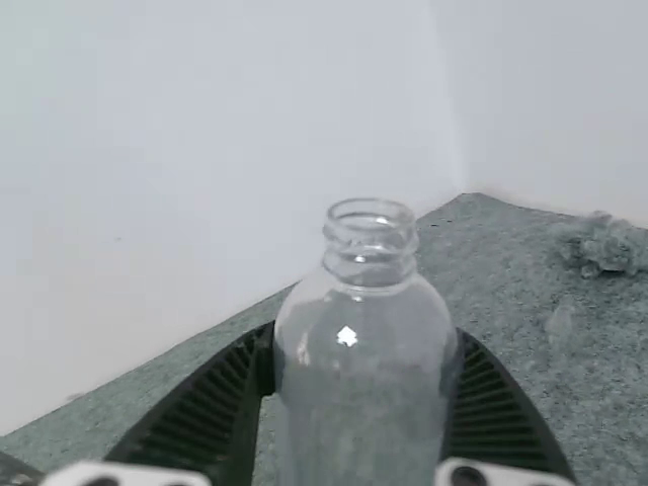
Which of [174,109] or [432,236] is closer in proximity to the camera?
[174,109]

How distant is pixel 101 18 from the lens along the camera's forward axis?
0.38 metres

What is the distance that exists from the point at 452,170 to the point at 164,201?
0.37 m

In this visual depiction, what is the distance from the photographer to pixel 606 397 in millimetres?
280

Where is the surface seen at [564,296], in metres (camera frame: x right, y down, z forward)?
(0.189, 0.043, 0.375)

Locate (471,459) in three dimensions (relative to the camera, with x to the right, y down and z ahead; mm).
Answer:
(25, 39, 83)

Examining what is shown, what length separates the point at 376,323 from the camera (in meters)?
0.11

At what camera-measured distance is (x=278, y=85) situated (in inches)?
18.28

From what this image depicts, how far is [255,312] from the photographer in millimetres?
498

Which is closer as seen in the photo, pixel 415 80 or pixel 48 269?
pixel 48 269

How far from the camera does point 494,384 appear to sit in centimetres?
9.9

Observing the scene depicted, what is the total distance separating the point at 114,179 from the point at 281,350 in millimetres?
365

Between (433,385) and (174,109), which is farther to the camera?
(174,109)

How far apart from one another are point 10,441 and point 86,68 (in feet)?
1.14

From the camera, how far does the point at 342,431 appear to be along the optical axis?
4.32 inches

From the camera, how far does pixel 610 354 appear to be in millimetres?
308

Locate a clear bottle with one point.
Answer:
[359, 345]

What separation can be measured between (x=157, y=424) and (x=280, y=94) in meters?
0.42
